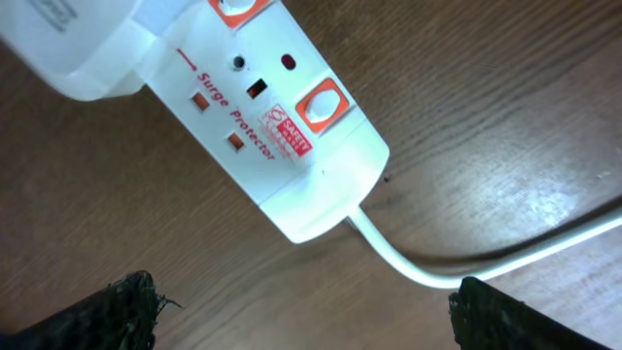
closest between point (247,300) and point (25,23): point (25,23)
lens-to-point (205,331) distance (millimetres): 202
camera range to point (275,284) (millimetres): 193
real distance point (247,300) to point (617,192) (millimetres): 226
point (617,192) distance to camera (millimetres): 179
